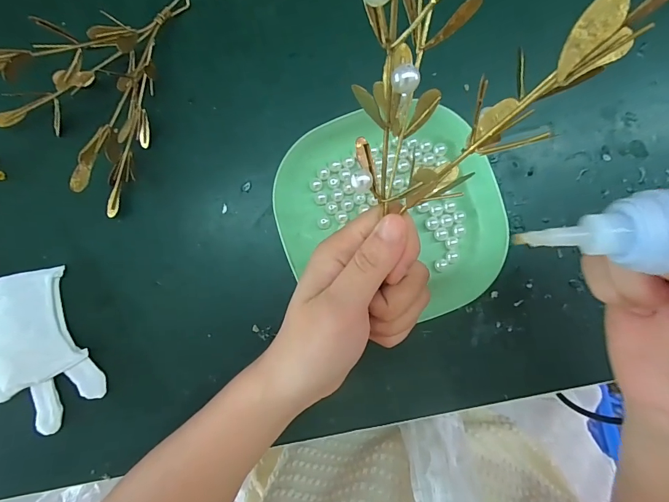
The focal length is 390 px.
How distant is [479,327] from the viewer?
29.3cm

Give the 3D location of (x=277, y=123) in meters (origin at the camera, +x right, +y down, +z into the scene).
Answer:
(-0.044, -0.097, 0.289)

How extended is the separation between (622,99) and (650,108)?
0.020 metres

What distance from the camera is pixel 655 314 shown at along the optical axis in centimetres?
19.3

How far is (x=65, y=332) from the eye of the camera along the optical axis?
0.282 metres

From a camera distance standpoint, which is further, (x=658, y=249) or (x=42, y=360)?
(x=42, y=360)

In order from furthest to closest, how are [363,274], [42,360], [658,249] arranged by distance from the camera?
[42,360]
[363,274]
[658,249]

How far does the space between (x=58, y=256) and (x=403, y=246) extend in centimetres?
26.8

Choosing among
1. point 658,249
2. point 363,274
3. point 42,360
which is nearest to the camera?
point 658,249

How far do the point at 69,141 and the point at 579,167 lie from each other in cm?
38.6

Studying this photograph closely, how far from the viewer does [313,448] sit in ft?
1.038

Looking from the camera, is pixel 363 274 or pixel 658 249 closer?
pixel 658 249

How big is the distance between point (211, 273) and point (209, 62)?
161 mm

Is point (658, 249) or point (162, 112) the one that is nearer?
point (658, 249)

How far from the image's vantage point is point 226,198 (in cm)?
29.2

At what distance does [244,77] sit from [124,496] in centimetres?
30.5

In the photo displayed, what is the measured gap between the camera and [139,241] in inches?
11.10

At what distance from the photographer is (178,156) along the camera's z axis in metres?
0.290

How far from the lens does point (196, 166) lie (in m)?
0.290

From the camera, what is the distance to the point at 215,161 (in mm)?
290

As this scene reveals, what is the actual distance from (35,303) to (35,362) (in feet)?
0.142

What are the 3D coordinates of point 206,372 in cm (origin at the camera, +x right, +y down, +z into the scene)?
(-10.0, 9.4, 29.4)

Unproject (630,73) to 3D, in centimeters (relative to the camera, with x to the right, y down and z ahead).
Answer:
(20.6, -12.5, 28.7)
